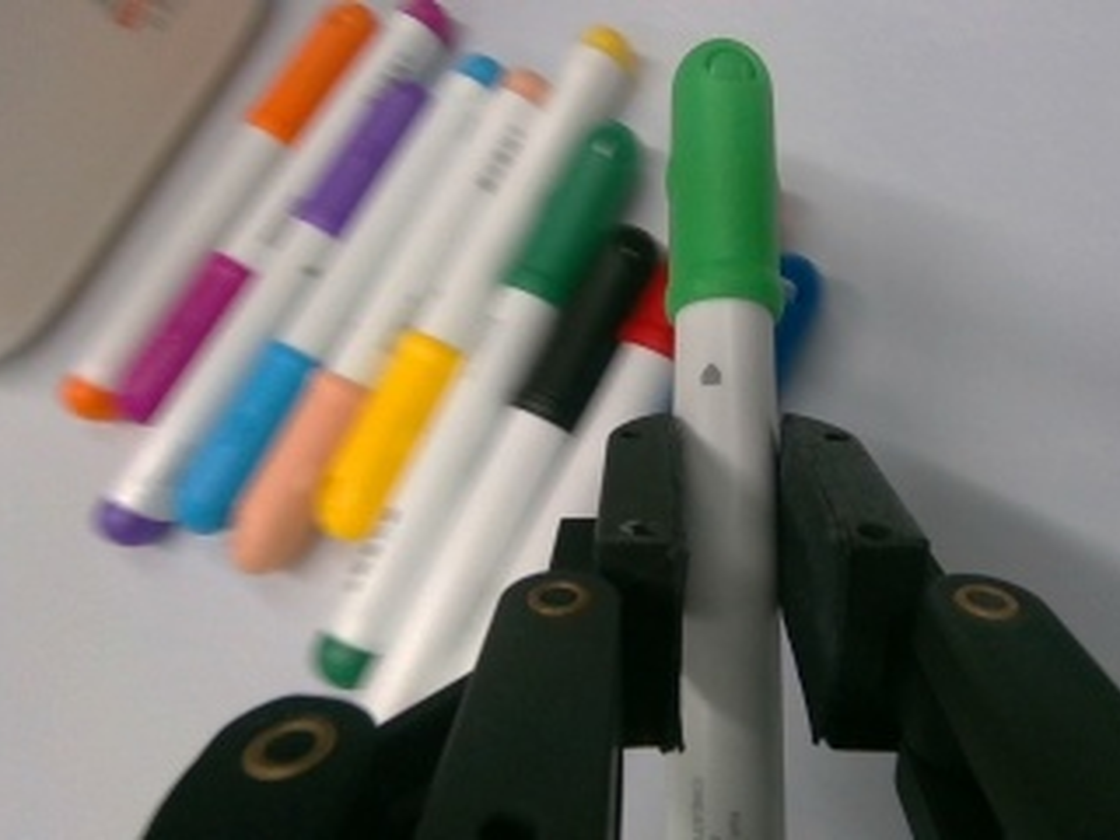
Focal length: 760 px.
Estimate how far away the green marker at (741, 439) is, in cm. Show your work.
True span ~ 1.2 cm
Endpoints: (685, 439), (780, 439)
Span in the image = 780 - 685 = 95 px
Depth = focal length * true span / span in the image = 760 * 1.2 / 95 = 9.6 cm
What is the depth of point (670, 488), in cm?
8.3
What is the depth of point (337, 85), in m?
0.212
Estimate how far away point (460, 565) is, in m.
0.154
